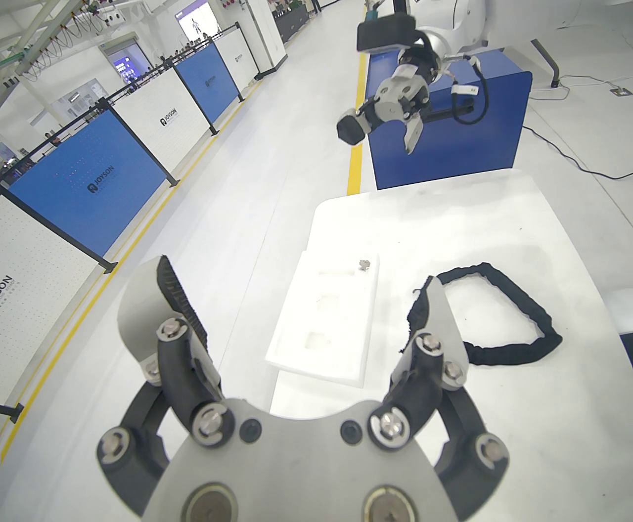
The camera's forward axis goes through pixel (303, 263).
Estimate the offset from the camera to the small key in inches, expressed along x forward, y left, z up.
(21.6, -5.6, 0.0)

